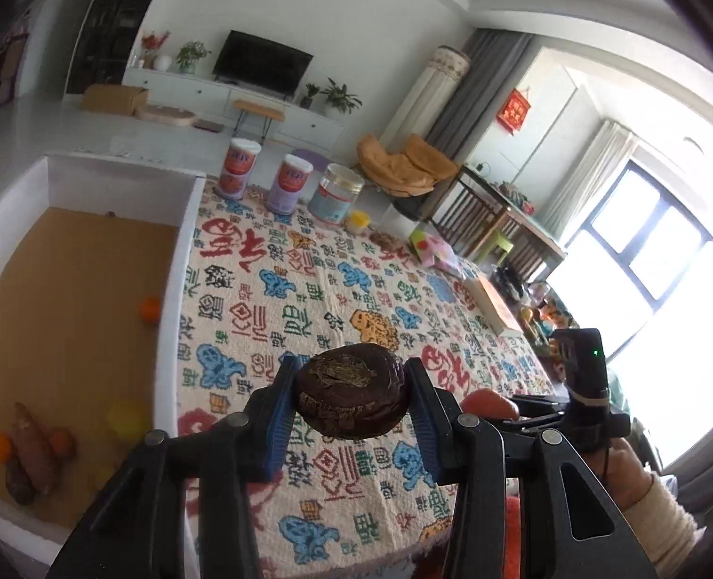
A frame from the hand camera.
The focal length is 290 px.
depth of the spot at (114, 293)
0.27 m
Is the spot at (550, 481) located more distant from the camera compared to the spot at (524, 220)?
No
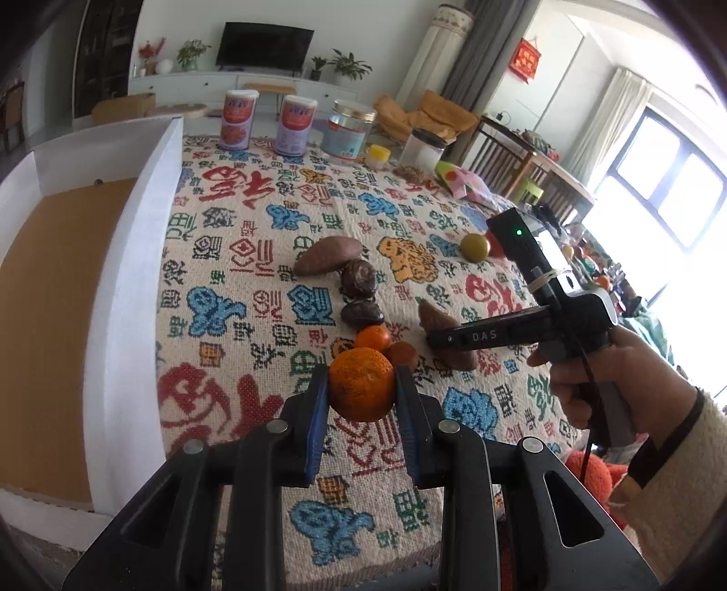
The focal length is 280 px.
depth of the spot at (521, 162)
1.69 m
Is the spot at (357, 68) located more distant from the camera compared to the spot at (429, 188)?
Yes
